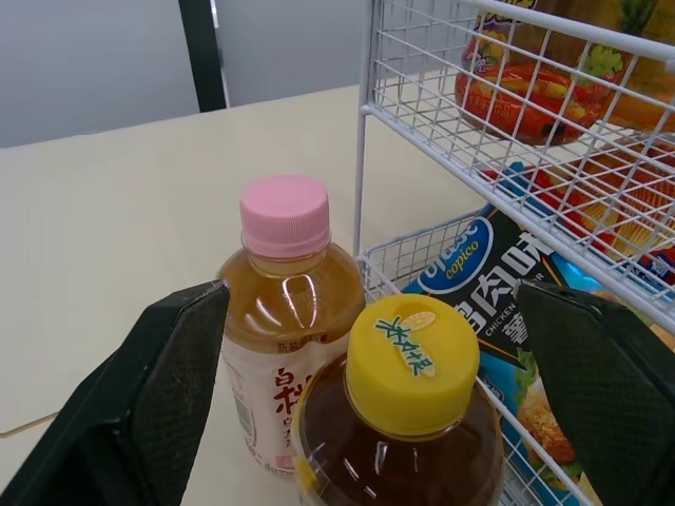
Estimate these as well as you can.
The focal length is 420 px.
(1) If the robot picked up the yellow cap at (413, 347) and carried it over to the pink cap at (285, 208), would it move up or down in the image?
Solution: up
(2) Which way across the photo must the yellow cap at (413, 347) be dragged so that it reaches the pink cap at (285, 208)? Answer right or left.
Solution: left
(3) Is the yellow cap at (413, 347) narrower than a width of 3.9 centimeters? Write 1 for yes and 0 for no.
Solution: 1
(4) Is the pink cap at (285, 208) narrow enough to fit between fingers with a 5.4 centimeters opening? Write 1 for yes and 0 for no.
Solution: 1
